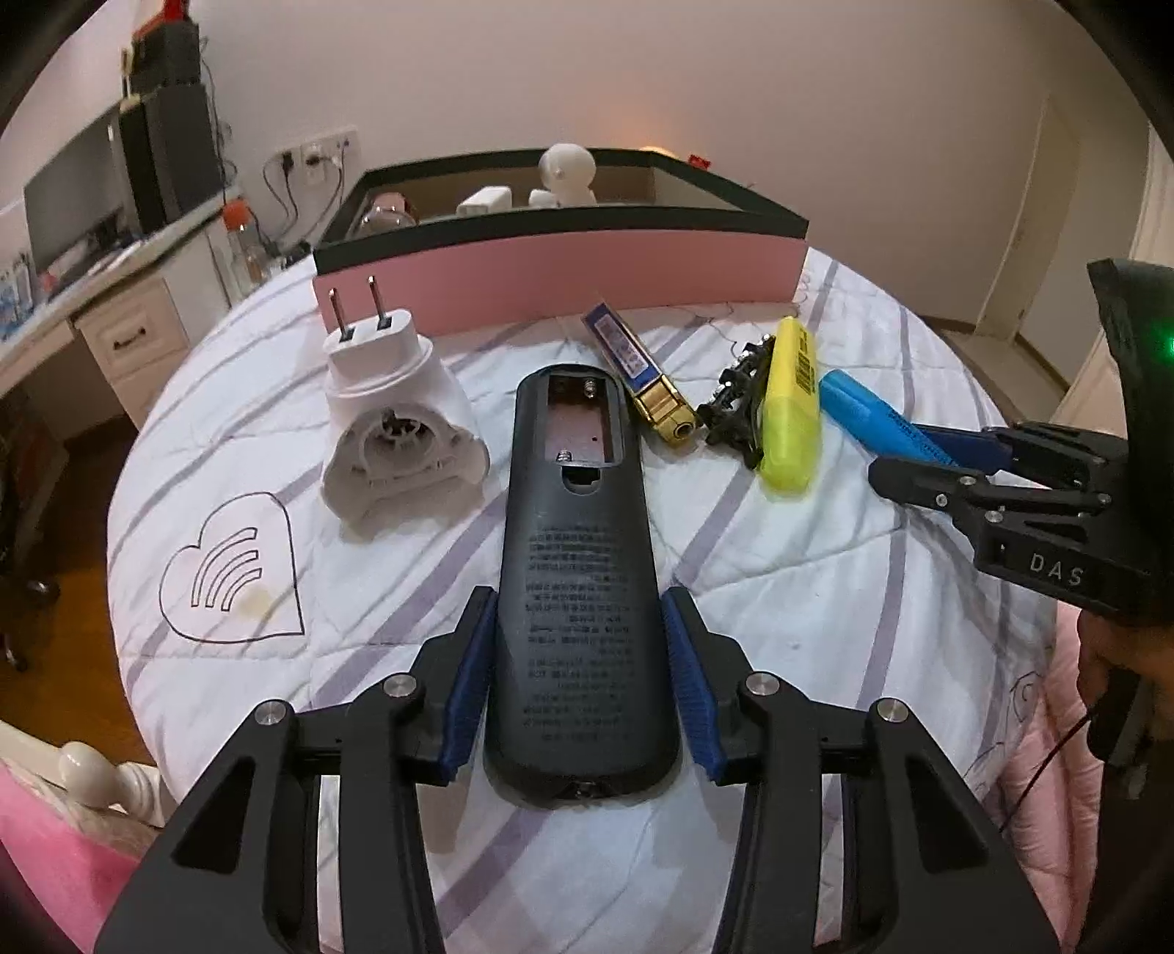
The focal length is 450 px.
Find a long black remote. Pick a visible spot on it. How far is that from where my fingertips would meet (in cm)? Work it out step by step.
Where the fingertips would meet: pixel (575, 601), depth ≈ 13.1 cm
Long black remote: pixel (580, 573), depth ≈ 11.1 cm
Ahead = object depth - fingertip depth = 11.1 - 13.1 = -2.0 cm
Right of the fingertips ≈ 0.1 cm
Down from the fingertips ≈ -1.2 cm
Total distance = sqrt(ahead^2 + right^2 + down^2) = sqrt((-2.0)^2 + 0.1^2 + (-1.2)^2) = 2.3 cm
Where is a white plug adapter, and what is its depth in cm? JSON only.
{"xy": [400, 434], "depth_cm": 13.5}
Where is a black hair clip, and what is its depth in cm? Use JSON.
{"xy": [734, 401], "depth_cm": 17.4}
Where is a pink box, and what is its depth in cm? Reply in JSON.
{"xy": [558, 276], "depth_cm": 20.9}
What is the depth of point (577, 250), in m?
0.202
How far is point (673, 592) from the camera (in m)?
0.112
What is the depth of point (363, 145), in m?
0.886
